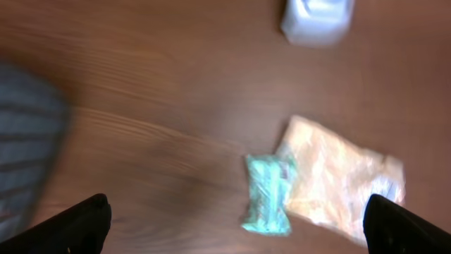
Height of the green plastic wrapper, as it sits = 4.0 cm.
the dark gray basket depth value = 35.0 cm.
